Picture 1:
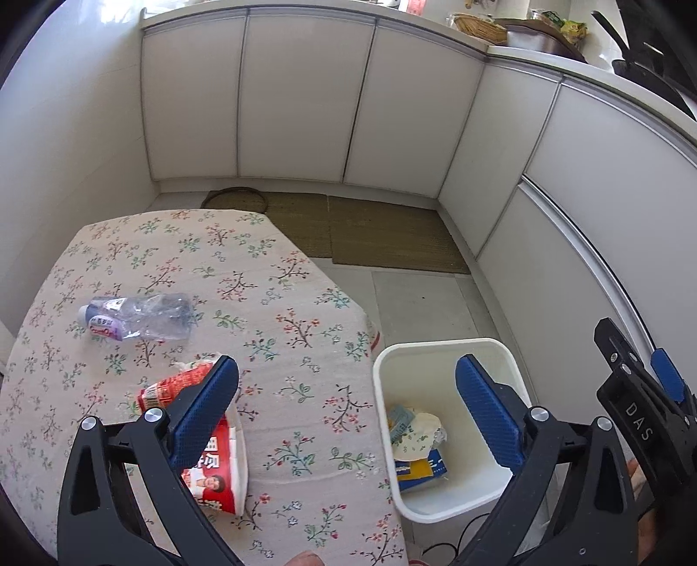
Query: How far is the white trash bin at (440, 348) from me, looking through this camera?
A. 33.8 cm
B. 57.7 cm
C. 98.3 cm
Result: A. 33.8 cm
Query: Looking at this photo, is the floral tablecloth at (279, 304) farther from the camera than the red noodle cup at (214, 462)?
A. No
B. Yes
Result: B. Yes
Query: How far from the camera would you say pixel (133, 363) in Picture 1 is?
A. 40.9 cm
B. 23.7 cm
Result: B. 23.7 cm
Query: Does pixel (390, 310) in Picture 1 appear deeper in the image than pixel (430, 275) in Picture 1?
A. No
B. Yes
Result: A. No
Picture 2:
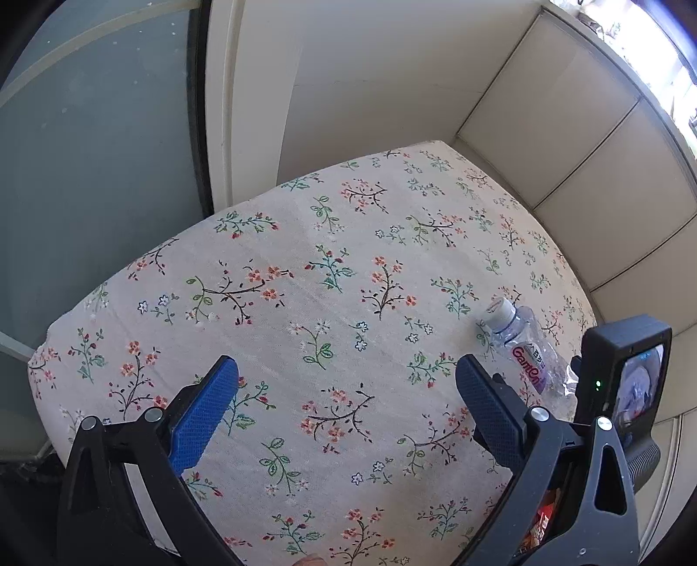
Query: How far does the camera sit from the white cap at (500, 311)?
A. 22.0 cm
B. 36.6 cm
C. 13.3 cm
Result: A. 22.0 cm
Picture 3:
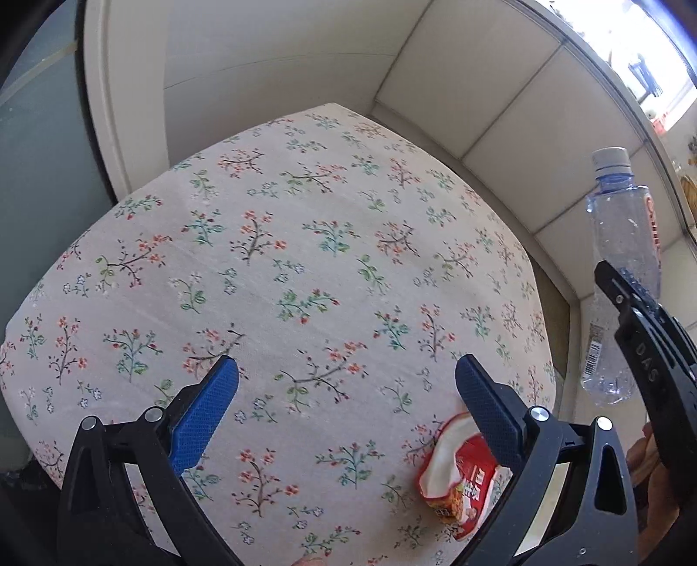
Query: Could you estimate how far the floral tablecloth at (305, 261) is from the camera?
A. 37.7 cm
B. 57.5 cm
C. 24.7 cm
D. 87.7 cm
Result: C. 24.7 cm
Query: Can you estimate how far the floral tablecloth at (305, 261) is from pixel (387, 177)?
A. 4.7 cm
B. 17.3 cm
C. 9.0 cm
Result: B. 17.3 cm
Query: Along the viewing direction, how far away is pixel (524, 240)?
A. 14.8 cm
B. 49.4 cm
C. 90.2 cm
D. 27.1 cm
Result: C. 90.2 cm
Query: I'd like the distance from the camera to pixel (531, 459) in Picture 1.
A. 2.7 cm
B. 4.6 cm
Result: B. 4.6 cm
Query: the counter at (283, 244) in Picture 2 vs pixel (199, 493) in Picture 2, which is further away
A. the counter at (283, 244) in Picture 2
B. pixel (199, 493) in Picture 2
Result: A. the counter at (283, 244) in Picture 2
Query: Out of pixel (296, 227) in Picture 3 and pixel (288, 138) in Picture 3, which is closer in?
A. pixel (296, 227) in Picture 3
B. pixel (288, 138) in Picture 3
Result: A. pixel (296, 227) in Picture 3
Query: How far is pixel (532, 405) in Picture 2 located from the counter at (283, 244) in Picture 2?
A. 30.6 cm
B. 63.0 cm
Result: A. 30.6 cm
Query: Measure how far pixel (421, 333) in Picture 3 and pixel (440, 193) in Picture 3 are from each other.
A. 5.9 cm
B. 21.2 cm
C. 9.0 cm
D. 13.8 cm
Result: B. 21.2 cm
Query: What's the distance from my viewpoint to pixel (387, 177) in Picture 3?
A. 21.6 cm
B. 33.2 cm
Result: B. 33.2 cm
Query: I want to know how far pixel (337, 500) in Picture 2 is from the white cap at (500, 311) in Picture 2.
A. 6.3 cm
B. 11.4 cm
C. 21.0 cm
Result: C. 21.0 cm
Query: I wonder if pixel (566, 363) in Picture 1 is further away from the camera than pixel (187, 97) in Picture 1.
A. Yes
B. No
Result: B. No
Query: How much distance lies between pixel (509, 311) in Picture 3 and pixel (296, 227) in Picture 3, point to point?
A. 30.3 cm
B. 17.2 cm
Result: A. 30.3 cm
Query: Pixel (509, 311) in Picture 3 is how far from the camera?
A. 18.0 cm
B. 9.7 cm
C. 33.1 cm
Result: C. 33.1 cm
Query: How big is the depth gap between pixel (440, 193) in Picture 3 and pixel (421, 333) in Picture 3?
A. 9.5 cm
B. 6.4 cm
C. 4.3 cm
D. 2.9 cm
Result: A. 9.5 cm
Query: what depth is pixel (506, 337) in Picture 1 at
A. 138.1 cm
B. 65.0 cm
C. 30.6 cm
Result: B. 65.0 cm
